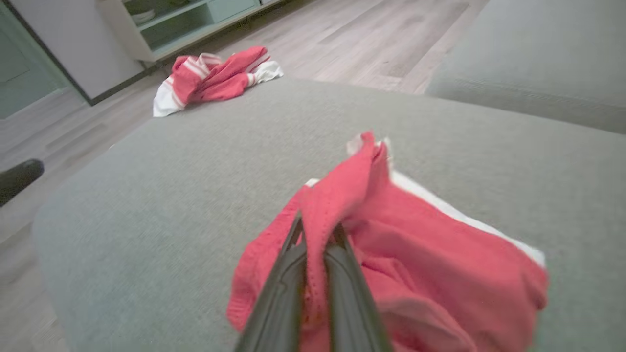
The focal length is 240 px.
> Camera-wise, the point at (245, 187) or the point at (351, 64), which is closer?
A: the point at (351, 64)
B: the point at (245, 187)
B
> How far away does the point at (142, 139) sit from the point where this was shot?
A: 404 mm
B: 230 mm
A
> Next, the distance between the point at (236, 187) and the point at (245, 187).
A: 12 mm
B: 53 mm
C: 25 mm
A
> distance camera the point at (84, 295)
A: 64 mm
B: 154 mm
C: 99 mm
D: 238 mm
D
